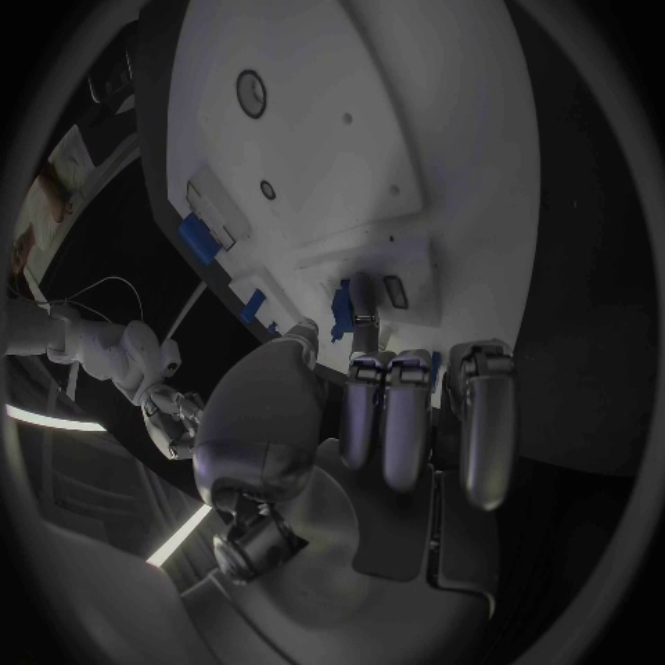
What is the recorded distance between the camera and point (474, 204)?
0.203 ft

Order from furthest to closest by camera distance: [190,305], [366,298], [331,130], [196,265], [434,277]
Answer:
[190,305] → [196,265] → [366,298] → [434,277] → [331,130]

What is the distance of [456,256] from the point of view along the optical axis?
85 millimetres

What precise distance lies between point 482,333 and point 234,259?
0.968 ft

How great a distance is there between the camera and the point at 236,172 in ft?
0.379

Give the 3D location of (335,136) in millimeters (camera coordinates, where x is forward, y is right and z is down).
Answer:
(66, 0, -70)

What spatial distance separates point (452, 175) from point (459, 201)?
0.010 metres

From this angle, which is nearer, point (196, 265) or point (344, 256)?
point (344, 256)

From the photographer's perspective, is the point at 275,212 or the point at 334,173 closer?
the point at 334,173

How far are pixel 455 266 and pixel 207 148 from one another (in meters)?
0.201

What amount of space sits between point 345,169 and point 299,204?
40 mm

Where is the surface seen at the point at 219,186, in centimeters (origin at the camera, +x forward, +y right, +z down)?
(13.5, -10.7, -10.9)

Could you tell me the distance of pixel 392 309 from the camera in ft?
0.435

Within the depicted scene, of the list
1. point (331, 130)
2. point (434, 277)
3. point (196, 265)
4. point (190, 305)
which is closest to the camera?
point (331, 130)

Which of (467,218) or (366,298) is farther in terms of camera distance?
(366,298)

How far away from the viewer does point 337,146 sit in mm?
70

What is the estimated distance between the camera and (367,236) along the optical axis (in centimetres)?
10.9

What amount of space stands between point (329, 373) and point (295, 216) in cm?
40.4

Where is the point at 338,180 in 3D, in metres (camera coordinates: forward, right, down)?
(0.083, 0.002, -0.061)

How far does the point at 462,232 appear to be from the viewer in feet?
0.244

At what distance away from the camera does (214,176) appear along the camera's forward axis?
0.129m

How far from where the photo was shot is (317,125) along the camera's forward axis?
65 millimetres

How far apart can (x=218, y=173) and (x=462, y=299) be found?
0.688 feet
